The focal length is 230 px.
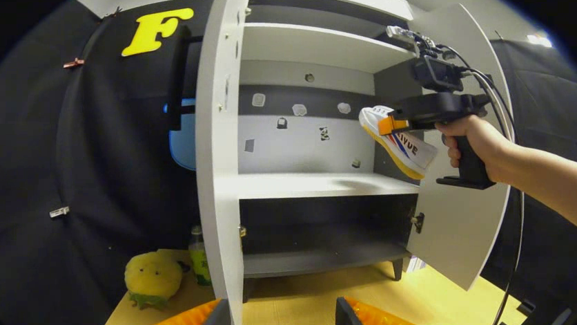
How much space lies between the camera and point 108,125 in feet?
2.041

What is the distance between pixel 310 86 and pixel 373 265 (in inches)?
27.91

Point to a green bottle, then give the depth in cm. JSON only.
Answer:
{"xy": [197, 258], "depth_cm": 48.5}

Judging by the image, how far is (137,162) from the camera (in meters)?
0.665

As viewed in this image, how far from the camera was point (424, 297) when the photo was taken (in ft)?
1.351

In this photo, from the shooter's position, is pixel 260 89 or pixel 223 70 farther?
pixel 260 89

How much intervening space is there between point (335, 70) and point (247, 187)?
573mm

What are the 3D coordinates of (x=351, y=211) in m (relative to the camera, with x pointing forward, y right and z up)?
(0.765, 0.233, -0.196)

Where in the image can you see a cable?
(513, 272)

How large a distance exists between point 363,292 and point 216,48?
651mm

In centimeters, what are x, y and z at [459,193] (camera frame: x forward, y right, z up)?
(36.5, 36.8, -5.5)

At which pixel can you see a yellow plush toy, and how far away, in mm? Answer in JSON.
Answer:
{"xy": [154, 279], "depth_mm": 373}

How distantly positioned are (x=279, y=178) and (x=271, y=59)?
45.8 cm

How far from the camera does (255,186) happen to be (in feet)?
1.578

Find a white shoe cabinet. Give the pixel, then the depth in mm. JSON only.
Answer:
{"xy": [316, 185], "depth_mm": 501}

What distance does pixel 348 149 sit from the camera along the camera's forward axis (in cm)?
75.9

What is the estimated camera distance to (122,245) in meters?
0.653

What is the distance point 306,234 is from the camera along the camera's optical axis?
1.993ft

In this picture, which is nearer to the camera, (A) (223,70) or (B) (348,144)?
(A) (223,70)

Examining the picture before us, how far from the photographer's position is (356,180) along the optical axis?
573 millimetres

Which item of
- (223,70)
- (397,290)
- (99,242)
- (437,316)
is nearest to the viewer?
(223,70)
